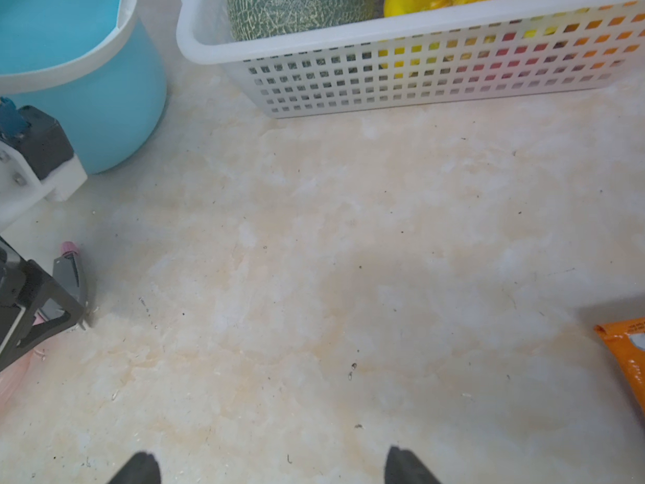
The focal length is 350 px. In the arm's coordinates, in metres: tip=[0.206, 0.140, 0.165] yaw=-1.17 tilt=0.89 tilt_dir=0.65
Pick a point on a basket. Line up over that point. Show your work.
Basket: at (563, 39)
Going straight down, the gripper lands at: (342, 429)
Offset right in the image ≈ 0.153 m
Offset up in the image ≈ 0.205 m
Image right, in the arm's axes = (cos(yaw), sin(yaw)) = (cos(-1.17), sin(-1.17)) = (0.390, -0.921)
Image up, in the arm's axes = (-sin(yaw), cos(yaw)) = (0.921, 0.390)
Move = offset right · image right + offset up · image up = 0.153 · (0.390, -0.921) + 0.205 · (0.921, 0.390) = (0.248, -0.061) m
New position = tip + move = (0.206, 0.140) + (0.248, -0.061) = (0.454, 0.079) m
Distance to move = √(0.248² + (-0.061)²) = 0.255 m
Already lined up (within 0.02 m)? 0.255 ≥ 0.02, so no
